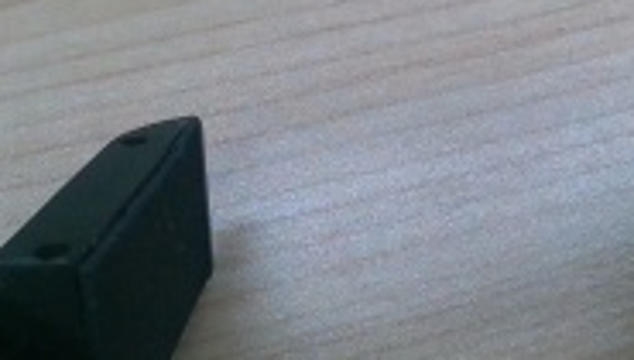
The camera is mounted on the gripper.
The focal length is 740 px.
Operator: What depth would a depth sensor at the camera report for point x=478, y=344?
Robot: The depth is 10.3 centimetres.
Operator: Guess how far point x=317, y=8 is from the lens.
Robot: It's 12.8 centimetres away.
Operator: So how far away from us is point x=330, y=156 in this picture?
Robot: Around 11.7 centimetres.
